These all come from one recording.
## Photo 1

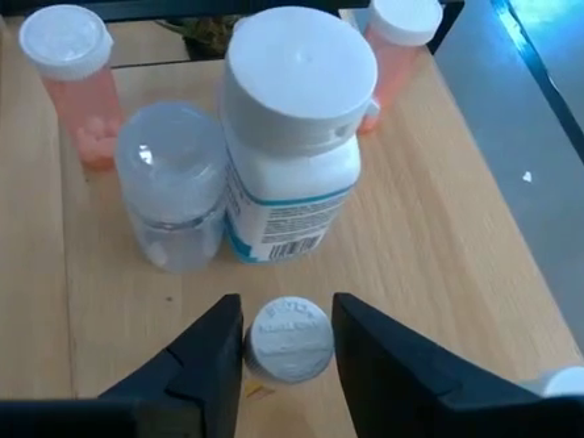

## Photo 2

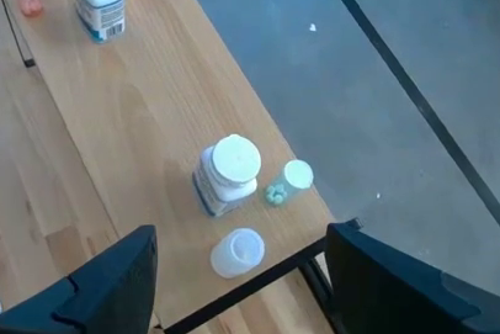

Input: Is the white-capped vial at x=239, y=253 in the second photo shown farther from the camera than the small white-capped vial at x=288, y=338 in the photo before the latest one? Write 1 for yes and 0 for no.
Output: 1
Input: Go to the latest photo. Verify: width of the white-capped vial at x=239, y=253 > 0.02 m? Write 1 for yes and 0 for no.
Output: 1
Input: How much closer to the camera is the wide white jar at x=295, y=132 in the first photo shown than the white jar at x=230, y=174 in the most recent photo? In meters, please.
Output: 0.199 m
